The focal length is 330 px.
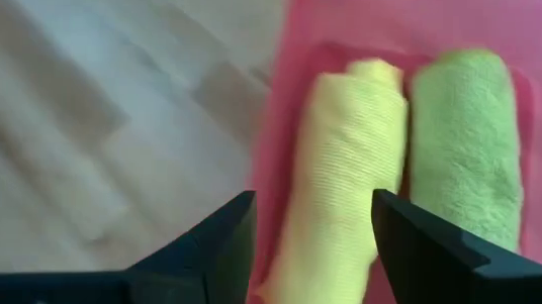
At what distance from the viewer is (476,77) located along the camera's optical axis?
0.589ft

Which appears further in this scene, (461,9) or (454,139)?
(461,9)

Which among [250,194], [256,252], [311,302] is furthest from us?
[256,252]

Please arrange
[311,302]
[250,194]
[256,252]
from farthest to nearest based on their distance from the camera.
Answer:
[256,252]
[311,302]
[250,194]

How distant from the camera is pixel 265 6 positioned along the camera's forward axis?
0.249 metres

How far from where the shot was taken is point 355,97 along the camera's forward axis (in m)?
0.188

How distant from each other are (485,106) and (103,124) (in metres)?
0.250

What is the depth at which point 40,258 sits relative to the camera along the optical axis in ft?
0.751

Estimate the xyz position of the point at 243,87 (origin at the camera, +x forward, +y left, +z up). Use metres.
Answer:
(0.240, 0.020, 0.047)

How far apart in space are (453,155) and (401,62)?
85mm

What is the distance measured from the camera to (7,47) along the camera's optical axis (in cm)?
25.9

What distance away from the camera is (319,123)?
7.49 inches

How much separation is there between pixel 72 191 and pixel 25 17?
0.146m

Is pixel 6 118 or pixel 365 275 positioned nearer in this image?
pixel 365 275

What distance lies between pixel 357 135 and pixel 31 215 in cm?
22.7

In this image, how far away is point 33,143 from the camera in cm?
24.4

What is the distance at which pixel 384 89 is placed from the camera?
0.194 m

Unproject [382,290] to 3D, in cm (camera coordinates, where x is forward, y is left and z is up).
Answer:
(20.4, -7.0, -8.7)

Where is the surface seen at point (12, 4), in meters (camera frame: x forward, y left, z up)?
(0.266, 0.204, 0.117)

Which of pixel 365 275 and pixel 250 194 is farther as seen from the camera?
pixel 365 275

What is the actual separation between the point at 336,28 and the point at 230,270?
0.697ft

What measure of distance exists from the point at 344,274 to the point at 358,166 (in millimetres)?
59

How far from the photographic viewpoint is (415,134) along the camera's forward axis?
0.195 meters
